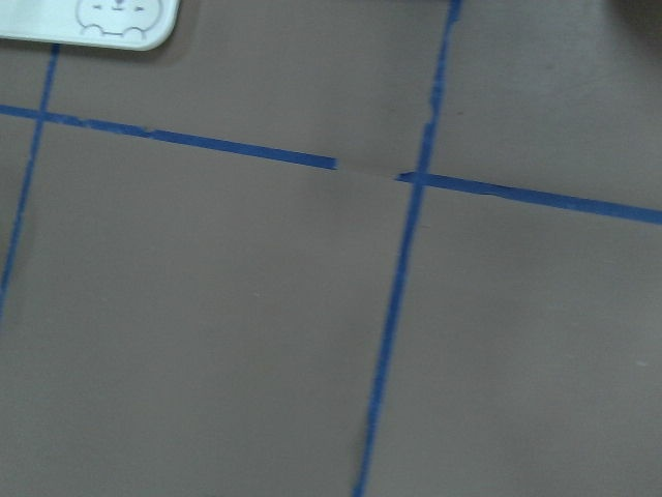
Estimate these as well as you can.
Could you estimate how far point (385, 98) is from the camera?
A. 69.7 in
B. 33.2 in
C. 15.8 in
C
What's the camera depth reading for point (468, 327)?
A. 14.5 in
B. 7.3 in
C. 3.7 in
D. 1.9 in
A
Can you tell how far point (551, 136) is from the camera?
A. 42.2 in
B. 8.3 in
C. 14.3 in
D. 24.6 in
C
